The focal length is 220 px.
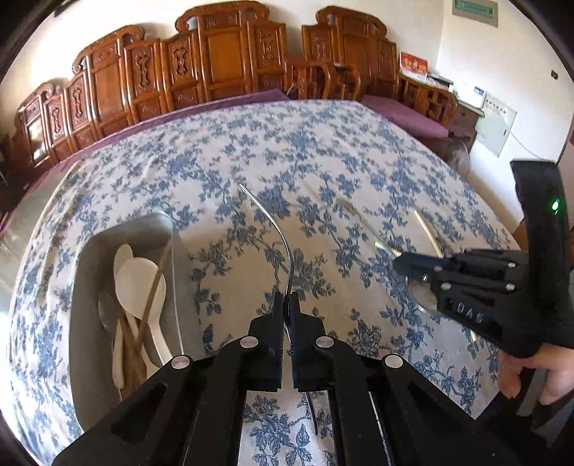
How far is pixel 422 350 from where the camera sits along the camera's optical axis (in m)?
0.162

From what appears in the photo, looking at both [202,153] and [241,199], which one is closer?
[241,199]

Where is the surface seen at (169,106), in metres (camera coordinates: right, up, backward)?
(-0.644, 0.755, -0.913)

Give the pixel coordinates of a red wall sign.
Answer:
(413, 67)

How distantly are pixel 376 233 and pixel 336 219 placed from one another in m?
0.053

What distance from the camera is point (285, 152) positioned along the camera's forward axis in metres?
0.360

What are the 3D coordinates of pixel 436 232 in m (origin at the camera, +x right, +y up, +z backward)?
(0.207, 0.016, -0.255)

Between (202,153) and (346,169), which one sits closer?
(346,169)

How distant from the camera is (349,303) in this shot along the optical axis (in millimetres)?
197

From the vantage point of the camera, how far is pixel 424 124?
82.2 centimetres

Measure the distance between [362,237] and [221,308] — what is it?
171 millimetres

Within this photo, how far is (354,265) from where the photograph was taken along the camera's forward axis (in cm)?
22.3

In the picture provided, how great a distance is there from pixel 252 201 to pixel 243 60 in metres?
1.128

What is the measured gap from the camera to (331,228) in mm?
255

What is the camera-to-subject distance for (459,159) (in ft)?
3.921

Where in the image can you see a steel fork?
(272,222)

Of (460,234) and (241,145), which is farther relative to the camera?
(241,145)

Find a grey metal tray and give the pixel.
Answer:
(81, 315)

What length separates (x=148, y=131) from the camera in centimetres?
47.7

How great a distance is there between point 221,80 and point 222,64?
0.098 meters
